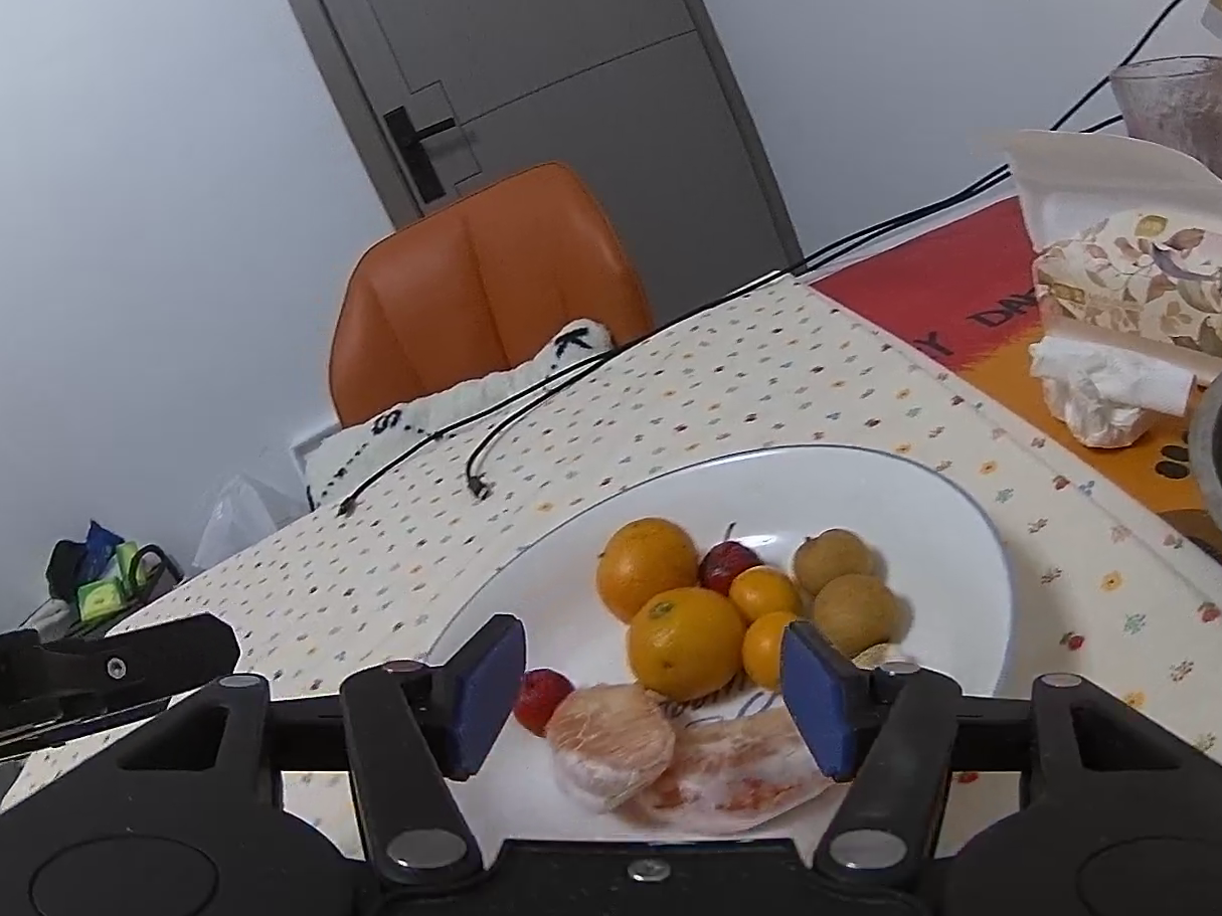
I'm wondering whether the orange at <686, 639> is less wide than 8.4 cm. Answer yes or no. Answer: Yes
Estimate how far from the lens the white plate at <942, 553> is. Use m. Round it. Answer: 0.23 m.
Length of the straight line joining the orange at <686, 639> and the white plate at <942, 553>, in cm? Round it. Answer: Roughly 9 cm in a straight line.
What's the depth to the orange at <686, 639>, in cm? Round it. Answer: It's 23 cm away.
